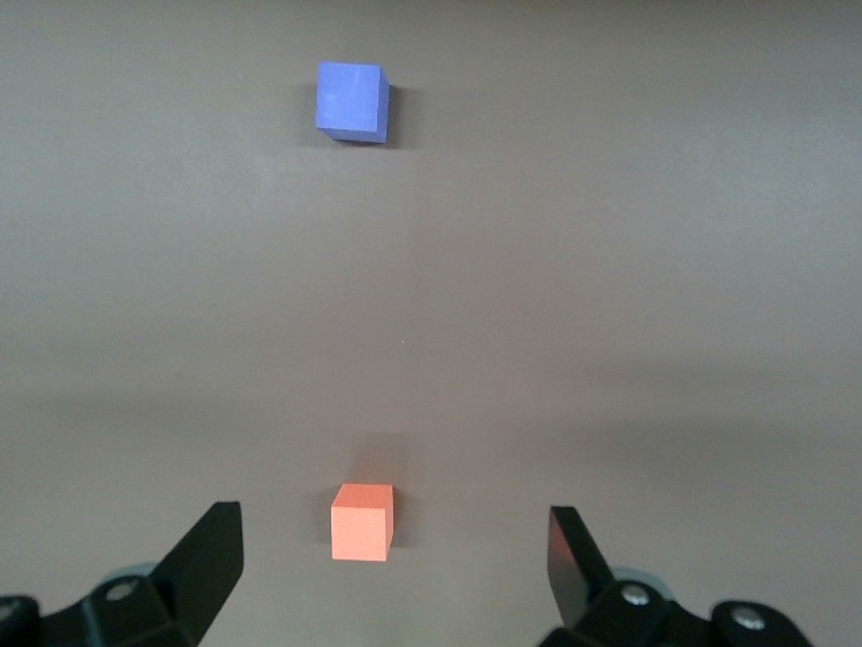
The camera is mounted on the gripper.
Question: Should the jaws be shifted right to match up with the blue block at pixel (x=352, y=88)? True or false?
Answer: False

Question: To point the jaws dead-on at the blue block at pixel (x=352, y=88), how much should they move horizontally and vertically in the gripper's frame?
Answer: 63 mm to the left; 244 mm up

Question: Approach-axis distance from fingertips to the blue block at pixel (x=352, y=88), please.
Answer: 356 mm

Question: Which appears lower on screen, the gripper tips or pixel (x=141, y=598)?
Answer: Pixel (x=141, y=598)

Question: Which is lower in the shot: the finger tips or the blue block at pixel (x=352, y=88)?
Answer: The finger tips

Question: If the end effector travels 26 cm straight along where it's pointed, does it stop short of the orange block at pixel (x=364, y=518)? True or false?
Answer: True

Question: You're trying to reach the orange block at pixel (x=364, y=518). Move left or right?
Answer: Left

